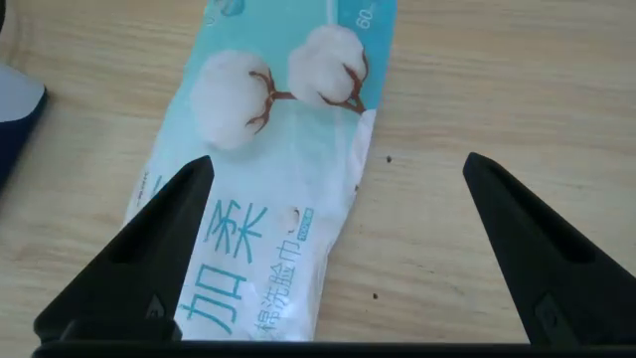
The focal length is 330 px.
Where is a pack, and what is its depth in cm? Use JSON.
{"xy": [268, 200], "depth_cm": 14.7}
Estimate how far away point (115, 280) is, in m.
0.069
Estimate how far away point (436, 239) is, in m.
0.204
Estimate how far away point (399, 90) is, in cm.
23.0
